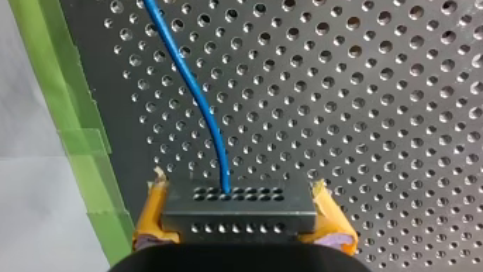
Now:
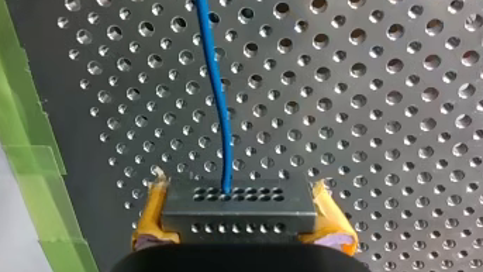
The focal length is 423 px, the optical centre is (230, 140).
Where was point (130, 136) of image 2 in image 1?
[164, 117]
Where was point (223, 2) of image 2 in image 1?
[240, 0]
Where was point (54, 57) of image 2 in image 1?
[101, 52]
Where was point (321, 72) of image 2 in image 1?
[325, 55]
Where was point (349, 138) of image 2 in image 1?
[351, 111]
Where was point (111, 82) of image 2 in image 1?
[149, 71]
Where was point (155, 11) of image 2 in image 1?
[184, 11]
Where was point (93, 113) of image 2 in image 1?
[134, 99]
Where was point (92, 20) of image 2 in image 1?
[132, 20]
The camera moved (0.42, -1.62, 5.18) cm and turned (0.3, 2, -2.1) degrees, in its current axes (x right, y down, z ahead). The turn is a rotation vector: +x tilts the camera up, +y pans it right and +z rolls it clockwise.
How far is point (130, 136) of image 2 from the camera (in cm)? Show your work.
Match in image 1: (164, 117)
Lens distortion: small
Corrected for the turn = (164, 117) rotated by (-0.3, -2, 2.1) degrees = (150, 116)
Disparity in x = 150 - 130 = 20 px
Pixels from centre = 150 - 230 = -80 px
Depth = (focal length * move right - pixels from centre * move ahead) / disparity = (423 * 0.42 - (-80) * 5.18) / 20 = (177.66 - (-414.4)) / 20 = 592.06 / 20 = 29.6 cm
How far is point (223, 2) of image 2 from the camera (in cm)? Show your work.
Match in image 1: (240, 0)
Lens distortion: small
Corrected for the turn = (240, 0) rotated by (-0.3, -2, 2.1) degrees = (230, 3)
Disparity in x = 230 - 223 = 7 px, too small to triangulate
Depth ≈ 24.0 cm
